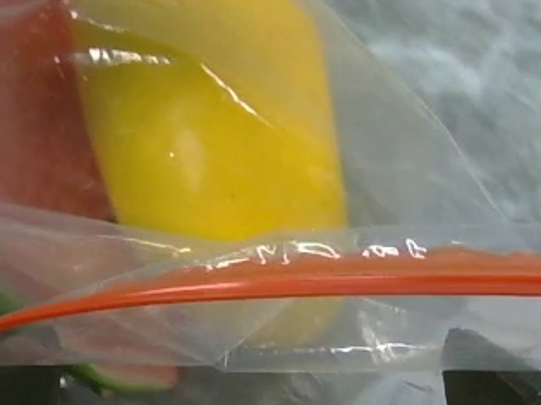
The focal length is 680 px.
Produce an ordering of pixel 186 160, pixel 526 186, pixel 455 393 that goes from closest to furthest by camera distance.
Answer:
pixel 455 393
pixel 186 160
pixel 526 186

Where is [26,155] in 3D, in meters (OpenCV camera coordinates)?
(-0.059, -0.011, 0.165)

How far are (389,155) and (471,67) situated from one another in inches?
1.61

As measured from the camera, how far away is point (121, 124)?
16.4 cm

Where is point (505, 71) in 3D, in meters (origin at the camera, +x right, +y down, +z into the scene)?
(0.076, -0.042, 0.221)

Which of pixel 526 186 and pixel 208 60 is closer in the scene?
pixel 208 60

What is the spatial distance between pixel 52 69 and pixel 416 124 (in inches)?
4.31

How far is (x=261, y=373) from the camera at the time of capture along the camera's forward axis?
192 mm

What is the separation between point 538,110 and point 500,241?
0.045 m

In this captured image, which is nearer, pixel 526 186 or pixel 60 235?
pixel 60 235

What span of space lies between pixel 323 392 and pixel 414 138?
8.3 centimetres

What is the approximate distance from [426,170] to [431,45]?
0.137 ft

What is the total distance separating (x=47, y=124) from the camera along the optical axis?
0.166m

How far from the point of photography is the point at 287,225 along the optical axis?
0.542ft

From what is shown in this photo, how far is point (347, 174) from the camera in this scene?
20.8 centimetres

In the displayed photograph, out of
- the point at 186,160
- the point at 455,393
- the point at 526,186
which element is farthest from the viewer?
the point at 526,186

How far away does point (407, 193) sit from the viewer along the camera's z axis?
0.685ft

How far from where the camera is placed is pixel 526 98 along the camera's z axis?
0.721ft

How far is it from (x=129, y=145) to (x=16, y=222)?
33mm

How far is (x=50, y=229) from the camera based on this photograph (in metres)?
0.163

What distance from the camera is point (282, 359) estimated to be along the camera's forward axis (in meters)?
0.193

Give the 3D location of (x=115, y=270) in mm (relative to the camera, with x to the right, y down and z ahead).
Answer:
(-38, 17, 164)

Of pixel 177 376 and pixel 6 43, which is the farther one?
pixel 177 376
